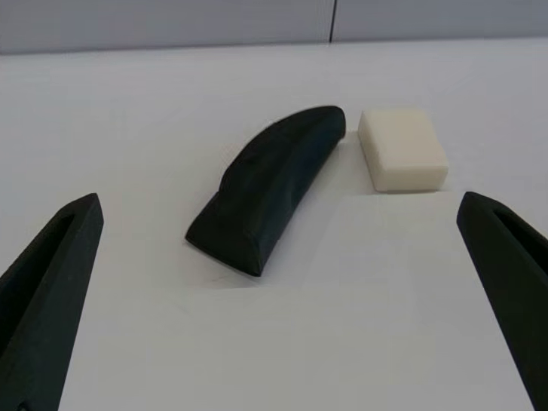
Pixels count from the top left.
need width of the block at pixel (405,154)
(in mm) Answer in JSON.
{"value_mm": 65}
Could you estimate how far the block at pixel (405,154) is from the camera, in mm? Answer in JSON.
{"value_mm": 408}
